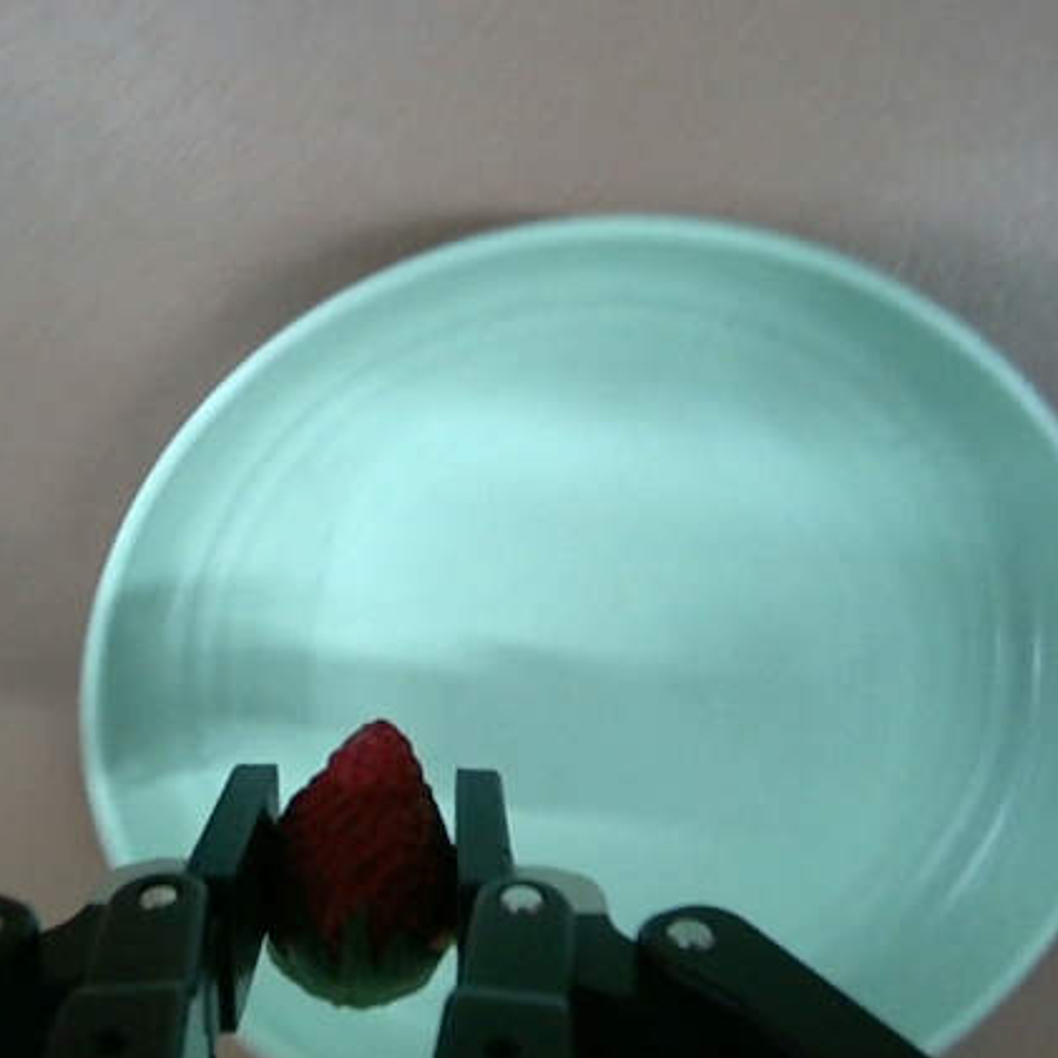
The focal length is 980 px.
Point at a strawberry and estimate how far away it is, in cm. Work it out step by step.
Position in the image: (363, 921)
Opposite edges: (356, 1006), (377, 723)
Apparent span = √((377 − 356)² + (1006 − 723)²) = 284 px
Actual span ≈ 4.0 cm
Distance = focal length × actual span / apparent span = 980 × 4.0 / 284 = 13.8 cm
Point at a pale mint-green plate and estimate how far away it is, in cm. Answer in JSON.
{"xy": [687, 531], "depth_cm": 19.5}
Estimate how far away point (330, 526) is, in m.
0.195
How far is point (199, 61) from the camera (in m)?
0.177
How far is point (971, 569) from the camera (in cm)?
18.9
